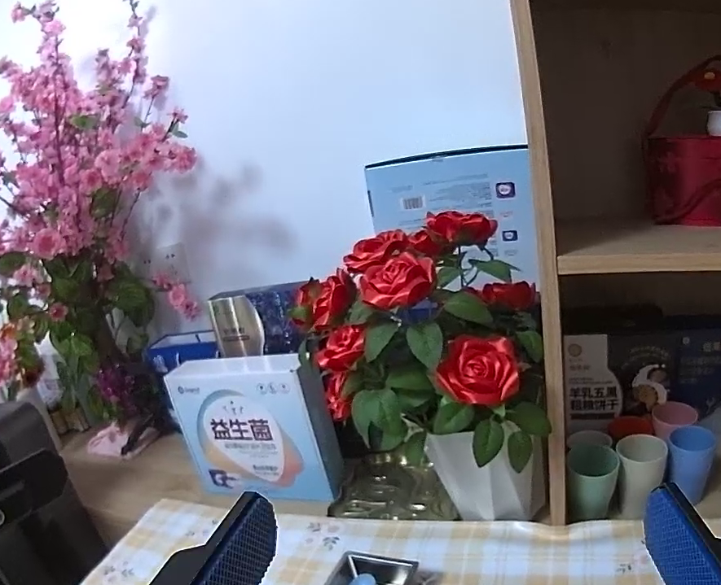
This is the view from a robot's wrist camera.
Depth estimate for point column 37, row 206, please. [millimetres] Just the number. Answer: 882
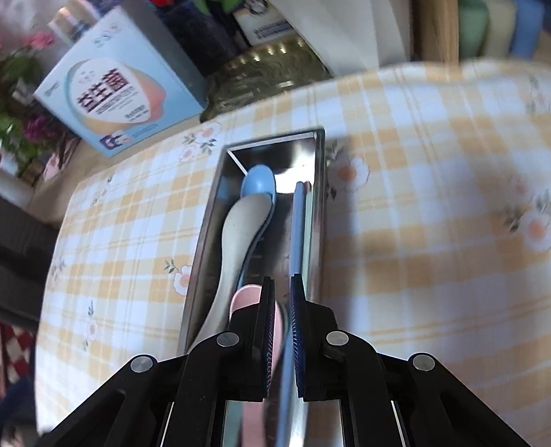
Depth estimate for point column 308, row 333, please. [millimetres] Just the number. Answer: 83
